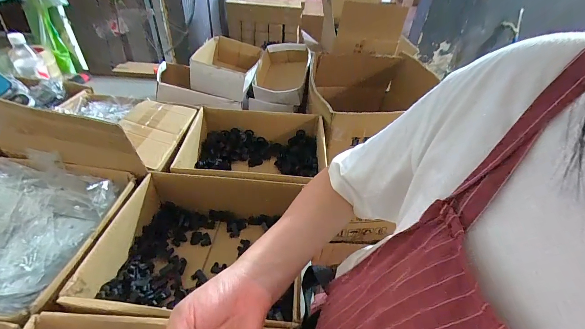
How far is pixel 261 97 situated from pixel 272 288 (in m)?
0.683

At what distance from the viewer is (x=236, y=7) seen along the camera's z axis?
7.330 ft

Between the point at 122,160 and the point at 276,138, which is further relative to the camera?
the point at 276,138

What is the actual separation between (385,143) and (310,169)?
389mm

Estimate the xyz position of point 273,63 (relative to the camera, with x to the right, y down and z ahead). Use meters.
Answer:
(-0.068, -0.354, 1.011)

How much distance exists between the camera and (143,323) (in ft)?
1.132

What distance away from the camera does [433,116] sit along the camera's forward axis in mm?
253

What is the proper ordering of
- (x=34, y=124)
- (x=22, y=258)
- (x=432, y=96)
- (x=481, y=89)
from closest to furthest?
(x=481, y=89) < (x=432, y=96) < (x=22, y=258) < (x=34, y=124)

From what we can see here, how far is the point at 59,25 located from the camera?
1203 millimetres

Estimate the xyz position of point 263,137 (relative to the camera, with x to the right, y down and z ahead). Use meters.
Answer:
(-0.078, -0.074, 0.778)

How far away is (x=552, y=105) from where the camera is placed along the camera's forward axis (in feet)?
0.566

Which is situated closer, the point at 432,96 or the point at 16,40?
the point at 432,96

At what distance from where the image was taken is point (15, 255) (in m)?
0.404

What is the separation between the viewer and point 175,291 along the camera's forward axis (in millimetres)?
474

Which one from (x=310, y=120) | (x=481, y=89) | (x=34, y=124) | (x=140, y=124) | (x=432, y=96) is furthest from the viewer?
(x=310, y=120)

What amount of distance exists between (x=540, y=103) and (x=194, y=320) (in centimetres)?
29.5

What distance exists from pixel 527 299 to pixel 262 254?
0.710ft

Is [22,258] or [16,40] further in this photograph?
[16,40]

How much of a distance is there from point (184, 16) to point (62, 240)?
8.007 feet

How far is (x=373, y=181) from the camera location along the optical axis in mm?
323

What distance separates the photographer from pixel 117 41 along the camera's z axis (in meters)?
1.621

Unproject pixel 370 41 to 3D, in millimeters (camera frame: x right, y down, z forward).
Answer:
(292, -462, 1082)

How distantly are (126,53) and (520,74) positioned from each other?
2007 millimetres
